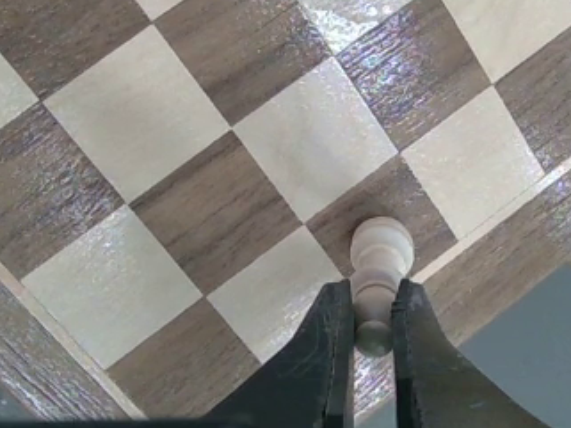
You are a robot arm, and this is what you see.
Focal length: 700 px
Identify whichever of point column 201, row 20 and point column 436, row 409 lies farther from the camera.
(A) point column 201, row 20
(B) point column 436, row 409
(A) point column 201, row 20
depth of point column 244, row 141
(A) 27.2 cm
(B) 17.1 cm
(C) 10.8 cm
(B) 17.1 cm
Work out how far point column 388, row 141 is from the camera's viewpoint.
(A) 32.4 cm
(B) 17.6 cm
(B) 17.6 cm
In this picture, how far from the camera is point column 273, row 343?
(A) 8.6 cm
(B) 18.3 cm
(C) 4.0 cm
(B) 18.3 cm
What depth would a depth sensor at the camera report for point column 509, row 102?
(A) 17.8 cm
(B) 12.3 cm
(A) 17.8 cm
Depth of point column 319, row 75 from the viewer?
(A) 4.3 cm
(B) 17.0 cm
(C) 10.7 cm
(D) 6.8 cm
(B) 17.0 cm
